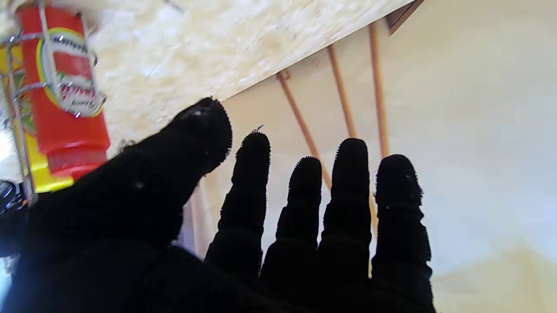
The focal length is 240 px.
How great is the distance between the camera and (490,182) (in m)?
0.281

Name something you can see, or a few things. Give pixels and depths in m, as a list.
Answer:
- red bottle (65, 95): 0.180 m

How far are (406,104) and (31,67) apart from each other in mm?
411

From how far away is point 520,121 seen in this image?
0.265 metres

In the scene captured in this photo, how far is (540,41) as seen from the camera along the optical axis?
256mm

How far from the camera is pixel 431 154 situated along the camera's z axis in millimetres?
325

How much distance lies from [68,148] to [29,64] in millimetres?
69

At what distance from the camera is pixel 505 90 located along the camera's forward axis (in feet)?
0.903

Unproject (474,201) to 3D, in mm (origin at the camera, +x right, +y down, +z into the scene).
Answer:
(244, 51, 291)

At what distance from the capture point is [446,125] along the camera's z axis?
12.38 inches

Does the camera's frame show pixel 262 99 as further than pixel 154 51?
Yes

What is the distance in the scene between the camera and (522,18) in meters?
0.266

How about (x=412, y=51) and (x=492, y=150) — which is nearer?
(x=492, y=150)

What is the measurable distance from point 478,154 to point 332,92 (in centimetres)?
22.3

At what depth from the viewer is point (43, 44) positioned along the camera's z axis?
0.579 feet

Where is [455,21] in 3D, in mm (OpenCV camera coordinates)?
(234, -181, 306)

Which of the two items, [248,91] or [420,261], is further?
[248,91]

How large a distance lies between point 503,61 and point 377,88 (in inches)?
5.72
